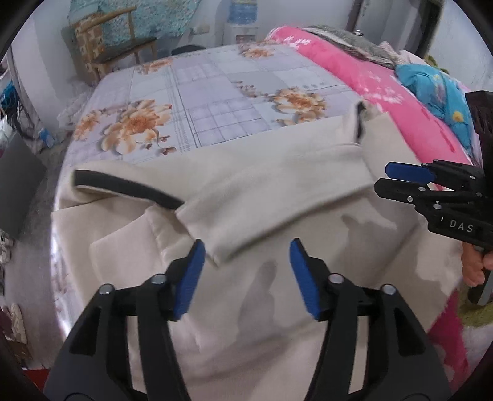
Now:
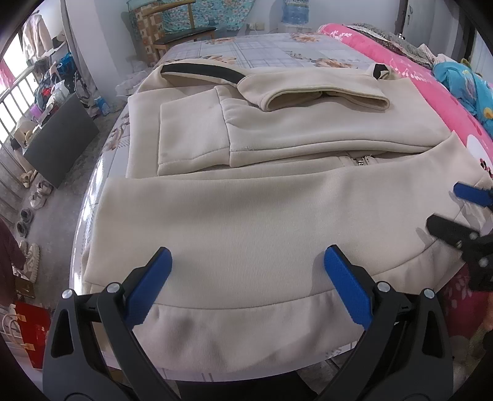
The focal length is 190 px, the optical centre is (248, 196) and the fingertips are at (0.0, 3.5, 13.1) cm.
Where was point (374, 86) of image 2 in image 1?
[357, 158]
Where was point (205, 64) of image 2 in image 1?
[126, 178]
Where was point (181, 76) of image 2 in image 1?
[100, 191]
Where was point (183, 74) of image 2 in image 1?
[102, 189]
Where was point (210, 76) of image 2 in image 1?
[135, 197]
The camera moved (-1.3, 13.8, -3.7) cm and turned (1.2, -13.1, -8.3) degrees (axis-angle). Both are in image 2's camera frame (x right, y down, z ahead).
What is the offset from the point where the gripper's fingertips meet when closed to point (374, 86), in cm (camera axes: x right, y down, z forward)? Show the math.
Match in image 1: (357, 158)
Lens distortion: too large to triangulate
Depth ≈ 18.7 cm
Right of the camera ≈ 17.7 cm
Down from the camera ≈ -15.3 cm
Offset = (right, down, depth) - fingertips = (17.7, -15.3, 18.7) - (0.0, 3.5, 13.1) = (17.7, -18.8, 5.6) cm
Between the fingers? no
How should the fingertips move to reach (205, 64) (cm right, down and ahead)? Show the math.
Match in image 1: (126, 178)
Lens distortion: too large to triangulate
Depth ≈ 18.8 cm
Right of the camera ≈ -5.2 cm
Down from the camera ≈ -16.2 cm
Offset = (right, down, depth) - fingertips = (-5.2, -16.2, 18.8) - (0.0, 3.5, 13.1) = (-5.2, -19.7, 5.7) cm
Between the fingers? no
